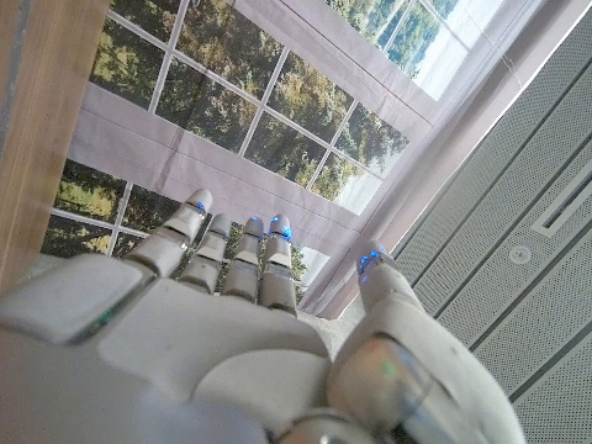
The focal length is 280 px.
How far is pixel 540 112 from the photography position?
131.7 cm

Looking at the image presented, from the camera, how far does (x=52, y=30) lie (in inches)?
12.46

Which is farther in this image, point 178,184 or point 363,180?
point 363,180

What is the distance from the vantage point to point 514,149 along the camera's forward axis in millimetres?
1349

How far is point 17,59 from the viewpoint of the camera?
0.27m

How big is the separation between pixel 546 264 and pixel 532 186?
0.32 m

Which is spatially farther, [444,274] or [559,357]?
[444,274]

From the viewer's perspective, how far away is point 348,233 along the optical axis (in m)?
0.85

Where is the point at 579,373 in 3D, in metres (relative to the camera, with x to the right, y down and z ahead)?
(0.941, 0.467, 0.957)

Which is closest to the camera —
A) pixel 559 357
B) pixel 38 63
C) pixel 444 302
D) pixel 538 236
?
pixel 38 63

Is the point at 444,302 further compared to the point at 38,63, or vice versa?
the point at 444,302

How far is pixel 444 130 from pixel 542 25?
27.8 cm

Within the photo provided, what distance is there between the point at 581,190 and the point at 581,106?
0.35m

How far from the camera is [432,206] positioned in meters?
1.58

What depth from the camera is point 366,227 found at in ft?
2.80

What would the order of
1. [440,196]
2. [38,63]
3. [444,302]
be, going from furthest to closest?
[440,196]
[444,302]
[38,63]

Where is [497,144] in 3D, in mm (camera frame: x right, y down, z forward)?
(980, -346, 1416)

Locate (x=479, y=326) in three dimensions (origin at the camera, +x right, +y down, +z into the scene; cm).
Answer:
(78.4, 41.6, 121.7)

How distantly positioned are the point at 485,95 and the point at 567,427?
103.3 cm

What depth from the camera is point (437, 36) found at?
0.65m

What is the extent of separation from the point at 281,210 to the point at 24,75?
0.53 metres

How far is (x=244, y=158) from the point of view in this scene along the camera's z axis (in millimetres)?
647

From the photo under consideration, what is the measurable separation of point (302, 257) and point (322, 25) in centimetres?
53.5
